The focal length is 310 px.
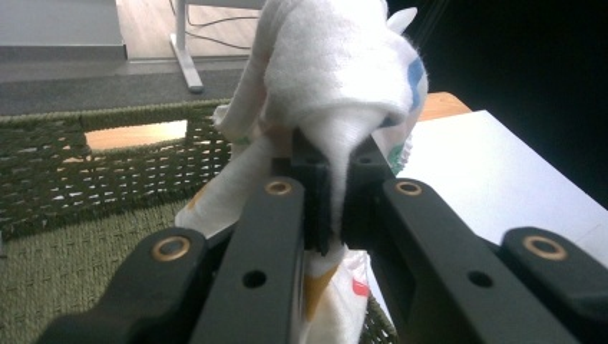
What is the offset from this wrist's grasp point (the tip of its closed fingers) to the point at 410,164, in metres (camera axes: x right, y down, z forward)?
(0.163, -0.008, 0.382)

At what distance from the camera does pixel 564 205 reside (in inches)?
21.29

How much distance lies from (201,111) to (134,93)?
4.352 feet

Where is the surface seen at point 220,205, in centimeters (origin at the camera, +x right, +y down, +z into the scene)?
(-3.5, 1.4, 13.0)

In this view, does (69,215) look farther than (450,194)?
No

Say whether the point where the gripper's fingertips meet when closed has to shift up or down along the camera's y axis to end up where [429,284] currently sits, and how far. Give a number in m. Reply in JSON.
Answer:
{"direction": "down", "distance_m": 0.025}

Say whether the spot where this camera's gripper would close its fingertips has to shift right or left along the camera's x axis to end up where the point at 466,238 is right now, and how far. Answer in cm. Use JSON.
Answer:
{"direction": "right", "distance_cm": 2.8}

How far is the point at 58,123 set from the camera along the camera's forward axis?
227mm

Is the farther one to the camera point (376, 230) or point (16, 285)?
point (16, 285)

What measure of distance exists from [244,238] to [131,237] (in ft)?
0.917

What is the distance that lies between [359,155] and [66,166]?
0.271 m

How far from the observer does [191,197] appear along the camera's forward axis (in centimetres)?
33.9

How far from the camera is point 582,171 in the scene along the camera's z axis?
2.291 ft

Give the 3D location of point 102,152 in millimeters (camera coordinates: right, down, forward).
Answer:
(-174, -17, 267)

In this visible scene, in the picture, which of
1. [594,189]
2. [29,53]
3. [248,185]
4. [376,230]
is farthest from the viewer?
[29,53]

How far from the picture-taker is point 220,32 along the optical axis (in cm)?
199.8

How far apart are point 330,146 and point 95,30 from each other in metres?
1.690

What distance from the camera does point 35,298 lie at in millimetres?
240

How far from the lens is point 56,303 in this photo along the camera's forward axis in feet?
0.790

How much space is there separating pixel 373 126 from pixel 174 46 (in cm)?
184.6

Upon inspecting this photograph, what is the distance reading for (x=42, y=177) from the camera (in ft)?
0.826

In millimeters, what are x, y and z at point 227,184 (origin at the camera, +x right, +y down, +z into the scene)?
(-32, 5, 129)

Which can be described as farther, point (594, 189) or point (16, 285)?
point (594, 189)

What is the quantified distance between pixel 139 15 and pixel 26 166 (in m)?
2.016

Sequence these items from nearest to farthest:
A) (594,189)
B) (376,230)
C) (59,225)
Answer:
(376,230) → (59,225) → (594,189)

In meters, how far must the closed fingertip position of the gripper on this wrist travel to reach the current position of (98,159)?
0.243

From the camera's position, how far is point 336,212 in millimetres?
94
